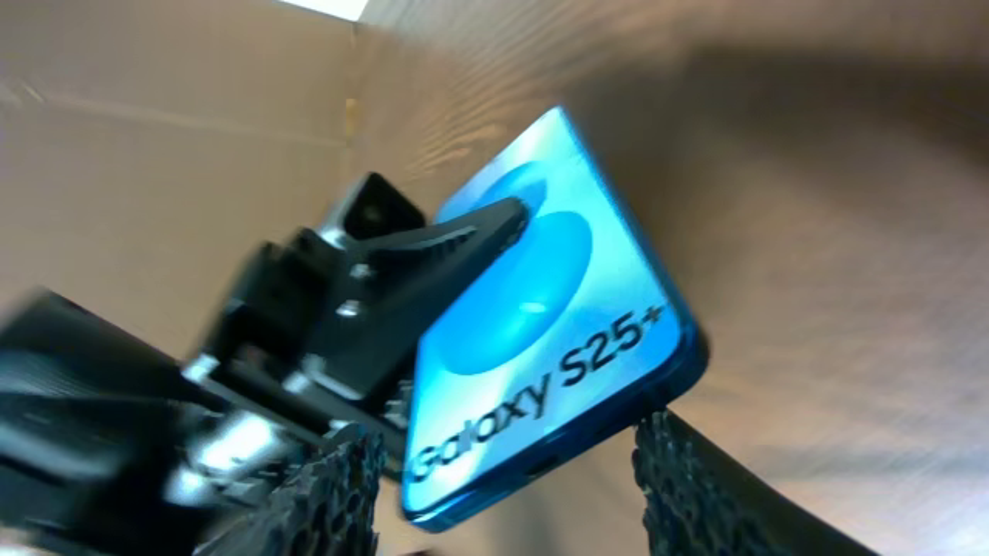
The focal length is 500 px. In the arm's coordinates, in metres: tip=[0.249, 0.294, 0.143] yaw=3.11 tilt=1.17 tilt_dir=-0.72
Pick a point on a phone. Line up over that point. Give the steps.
Phone: at (564, 348)
Going straight down, the gripper lands at: (540, 455)
Error right in the picture ≈ -0.004 m
Error up in the picture ≈ 0.022 m
Picture right, in the arm's axes = (cos(yaw), sin(yaw)) = (cos(3.11), sin(3.11)) = (-1.000, 0.032)
Picture up, in the arm's axes = (-sin(yaw), cos(yaw)) = (-0.032, -1.000)
Move = error right · picture right + error up · picture up = -0.004 · (-1.000, 0.032) + 0.022 · (-0.032, -1.000) = (0.003, -0.022) m
Goal = tip + move = (0.249, 0.294) + (0.003, -0.022) = (0.252, 0.272) m
Length of the move = √(0.003² + (-0.022)²) = 0.022 m
Lined up before moving (within 0.02 m)? 0.022 ≥ 0.02, so no
